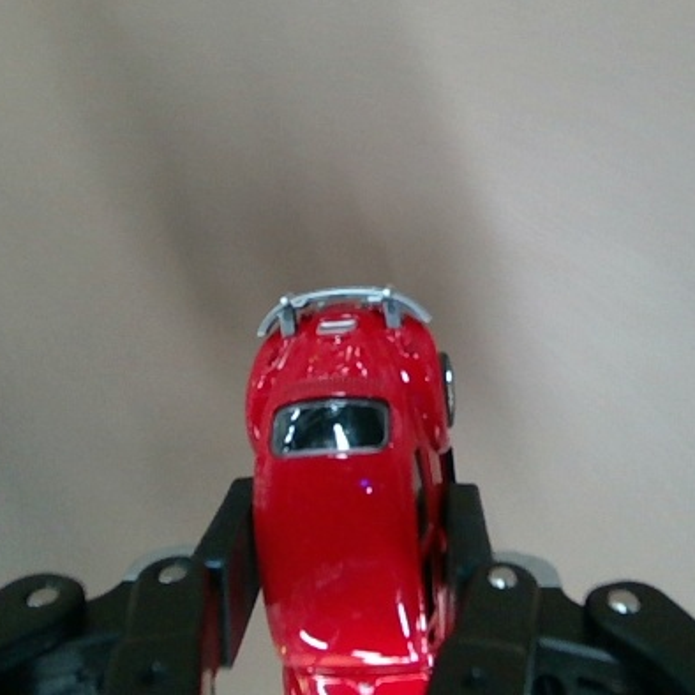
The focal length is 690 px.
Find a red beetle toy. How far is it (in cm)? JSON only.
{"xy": [351, 394], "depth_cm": 13.5}
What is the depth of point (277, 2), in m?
0.237
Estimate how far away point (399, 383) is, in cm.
14.1
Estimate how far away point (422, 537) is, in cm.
13.7
